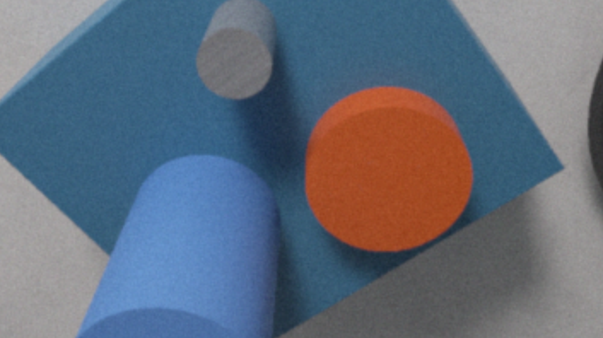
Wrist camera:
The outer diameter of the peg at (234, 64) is 18 mm.
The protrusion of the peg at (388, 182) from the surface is 14 mm.
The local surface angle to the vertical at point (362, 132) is 90°.
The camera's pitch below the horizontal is 61°.
